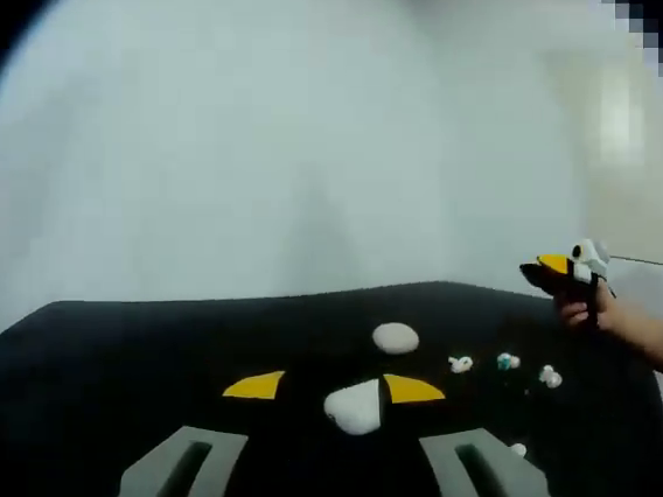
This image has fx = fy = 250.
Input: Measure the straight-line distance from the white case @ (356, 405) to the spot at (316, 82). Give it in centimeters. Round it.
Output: My estimate is 67 cm.
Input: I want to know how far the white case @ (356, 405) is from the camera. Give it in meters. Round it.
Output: 0.14 m or so.
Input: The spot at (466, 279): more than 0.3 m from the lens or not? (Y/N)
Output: Y
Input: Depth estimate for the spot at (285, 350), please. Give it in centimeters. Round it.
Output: Approximately 26 cm.
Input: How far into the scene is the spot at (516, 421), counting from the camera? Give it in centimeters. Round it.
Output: It's roughly 11 cm from the lens.
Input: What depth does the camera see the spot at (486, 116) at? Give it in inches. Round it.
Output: Around 25 in.
